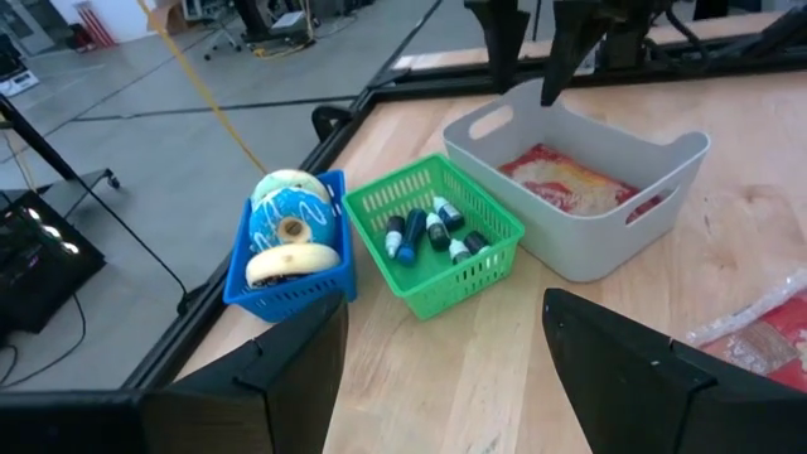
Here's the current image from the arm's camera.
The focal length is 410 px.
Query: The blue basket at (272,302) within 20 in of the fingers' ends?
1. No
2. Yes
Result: 2
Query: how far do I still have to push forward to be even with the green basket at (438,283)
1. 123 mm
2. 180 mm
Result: 2
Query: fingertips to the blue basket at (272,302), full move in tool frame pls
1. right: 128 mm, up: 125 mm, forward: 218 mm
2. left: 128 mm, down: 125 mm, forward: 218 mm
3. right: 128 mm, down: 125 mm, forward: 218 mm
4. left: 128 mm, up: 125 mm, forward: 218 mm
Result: 2
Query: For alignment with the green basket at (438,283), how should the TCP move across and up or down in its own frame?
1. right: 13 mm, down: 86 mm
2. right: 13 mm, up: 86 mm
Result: 1
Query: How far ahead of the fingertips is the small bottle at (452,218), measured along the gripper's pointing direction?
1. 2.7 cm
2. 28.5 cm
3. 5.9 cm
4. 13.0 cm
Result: 2
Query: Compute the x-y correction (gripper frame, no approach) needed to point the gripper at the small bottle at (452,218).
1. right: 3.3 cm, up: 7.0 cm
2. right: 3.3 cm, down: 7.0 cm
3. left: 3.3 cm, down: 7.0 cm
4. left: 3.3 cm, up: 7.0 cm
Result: 2
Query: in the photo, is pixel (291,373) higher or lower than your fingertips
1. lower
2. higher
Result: 1
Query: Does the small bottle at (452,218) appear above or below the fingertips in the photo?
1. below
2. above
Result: 2
